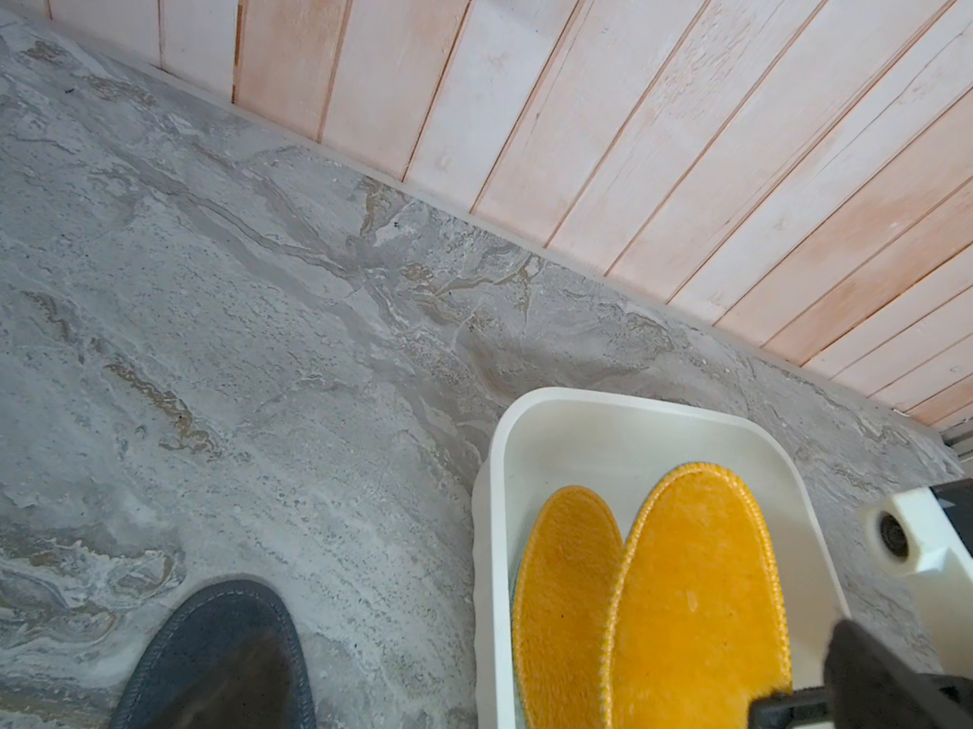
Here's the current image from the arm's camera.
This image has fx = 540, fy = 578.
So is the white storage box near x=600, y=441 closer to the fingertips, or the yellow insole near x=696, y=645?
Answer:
the yellow insole
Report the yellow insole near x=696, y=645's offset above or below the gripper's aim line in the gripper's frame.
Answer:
down: 10.7 cm
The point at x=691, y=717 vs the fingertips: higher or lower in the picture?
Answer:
lower
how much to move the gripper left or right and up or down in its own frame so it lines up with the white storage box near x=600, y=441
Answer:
right: 2.8 cm and down: 12.8 cm
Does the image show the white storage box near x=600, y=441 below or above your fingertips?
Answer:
above
